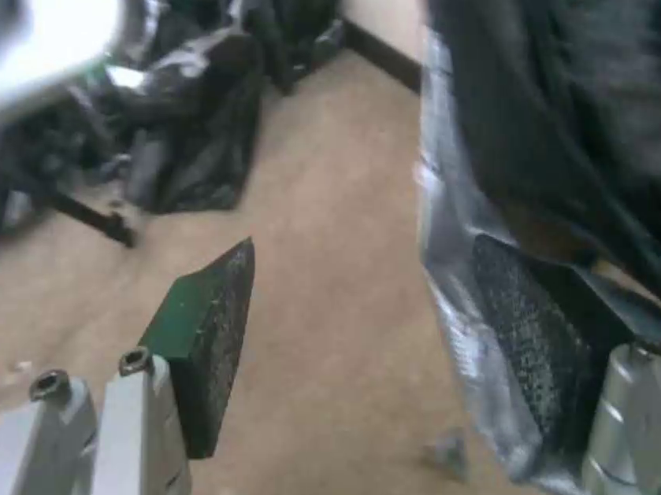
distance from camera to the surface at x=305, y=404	52.7 cm
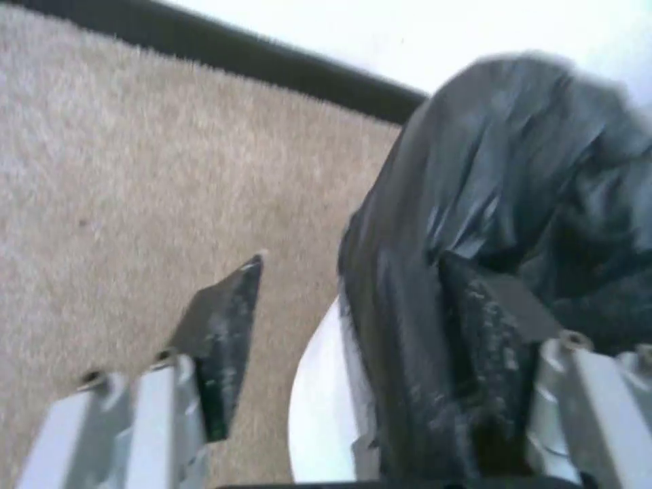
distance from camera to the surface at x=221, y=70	46.0 cm
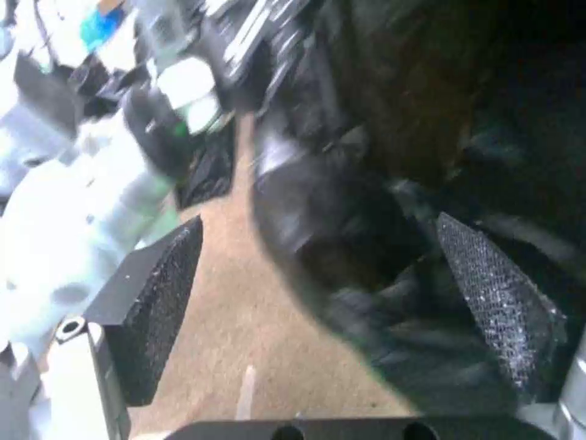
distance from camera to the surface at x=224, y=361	69.9 cm
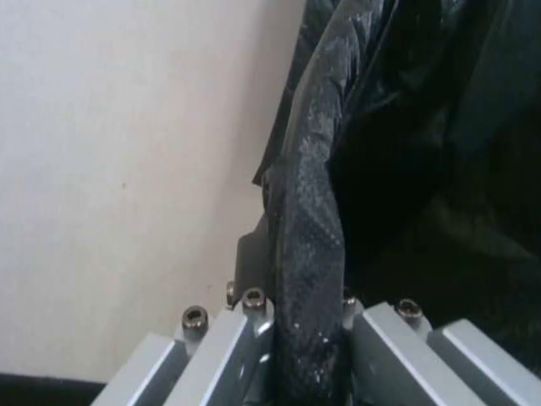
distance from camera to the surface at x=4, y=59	28.8 cm
